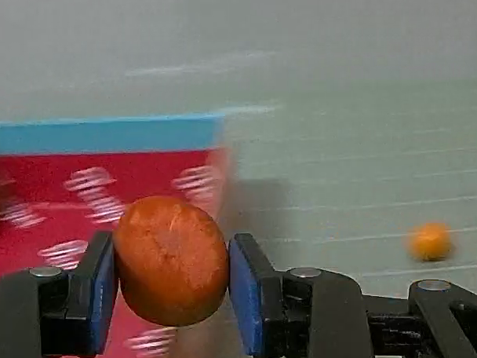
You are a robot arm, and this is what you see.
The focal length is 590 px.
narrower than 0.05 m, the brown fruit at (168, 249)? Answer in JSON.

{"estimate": true}

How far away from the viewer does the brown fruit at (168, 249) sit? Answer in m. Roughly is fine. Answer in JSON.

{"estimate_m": 0.13}

